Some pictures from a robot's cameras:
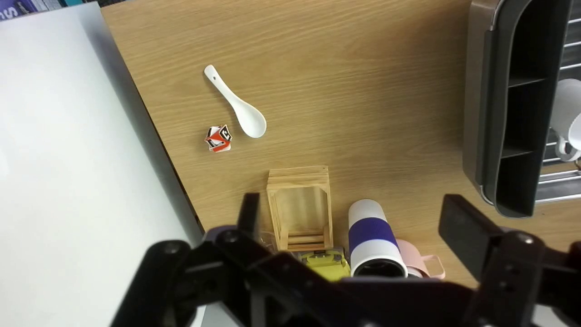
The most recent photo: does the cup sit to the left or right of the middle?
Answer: Right.
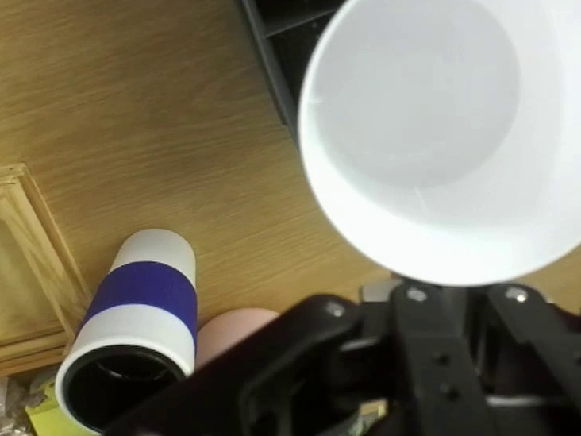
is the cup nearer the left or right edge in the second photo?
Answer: Left.
